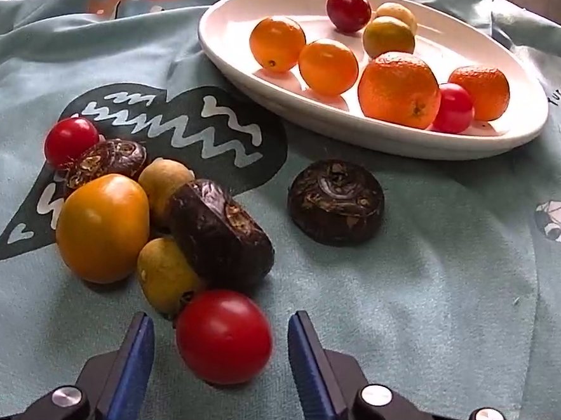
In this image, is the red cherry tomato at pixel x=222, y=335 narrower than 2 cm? No
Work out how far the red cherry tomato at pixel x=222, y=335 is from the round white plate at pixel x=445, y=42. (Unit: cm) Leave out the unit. 32
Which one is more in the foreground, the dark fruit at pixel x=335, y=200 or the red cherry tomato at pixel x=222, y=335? red cherry tomato
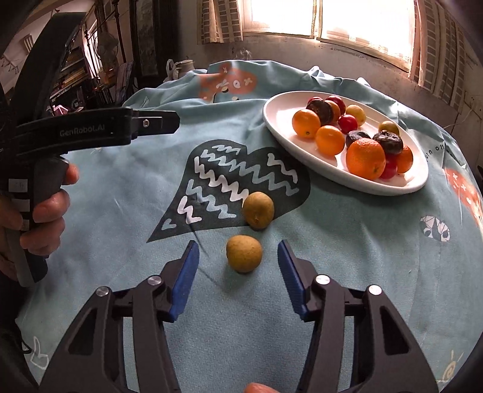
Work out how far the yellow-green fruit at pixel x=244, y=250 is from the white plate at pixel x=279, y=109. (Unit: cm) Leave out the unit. 22
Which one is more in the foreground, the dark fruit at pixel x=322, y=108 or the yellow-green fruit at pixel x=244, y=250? yellow-green fruit
